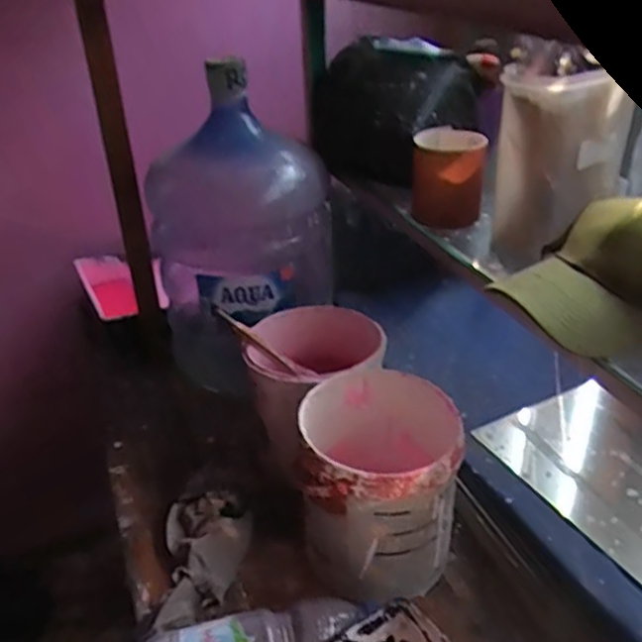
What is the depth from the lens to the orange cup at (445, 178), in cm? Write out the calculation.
Opposite edges: (449, 127), (449, 229)
Actual span across the view ≈ 13.1 cm
Apparent span = 229 - 127 = 102 px
Focal length ≈ 660 px
Depth = focal length × actual span / apparent span = 660 × 13.1 / 102 = 84.8 cm
